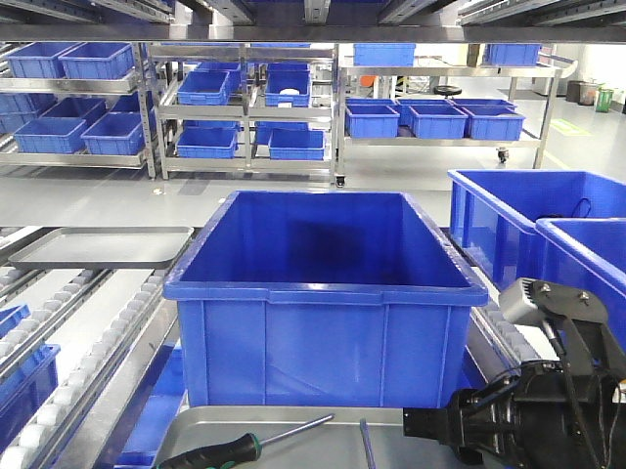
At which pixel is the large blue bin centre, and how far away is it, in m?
(288, 298), 0.509 m
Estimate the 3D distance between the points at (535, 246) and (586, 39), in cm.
51.1
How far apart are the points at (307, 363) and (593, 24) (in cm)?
94.2
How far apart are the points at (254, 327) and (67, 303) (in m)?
0.53
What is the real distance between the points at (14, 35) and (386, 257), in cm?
89.1
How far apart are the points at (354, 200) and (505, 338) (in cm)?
37.4
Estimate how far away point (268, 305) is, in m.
0.53
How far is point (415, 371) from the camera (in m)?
0.56
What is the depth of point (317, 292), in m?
0.51
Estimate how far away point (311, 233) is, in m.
0.98
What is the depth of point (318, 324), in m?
0.54
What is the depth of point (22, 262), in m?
1.01
